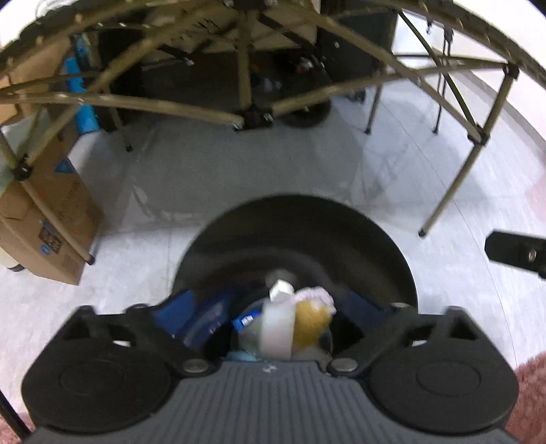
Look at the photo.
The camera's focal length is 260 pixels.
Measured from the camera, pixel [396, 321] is 3 in away.
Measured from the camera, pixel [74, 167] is 28 in away.
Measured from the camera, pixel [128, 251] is 21 in away.
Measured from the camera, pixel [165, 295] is 19 in away.
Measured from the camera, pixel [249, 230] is 11 in away.
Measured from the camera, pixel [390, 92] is 41 in away.
